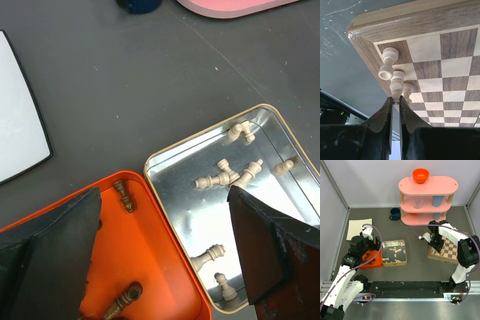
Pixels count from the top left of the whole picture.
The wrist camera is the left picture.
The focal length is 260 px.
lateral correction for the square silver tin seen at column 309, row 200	Right
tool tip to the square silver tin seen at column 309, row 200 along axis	99 mm
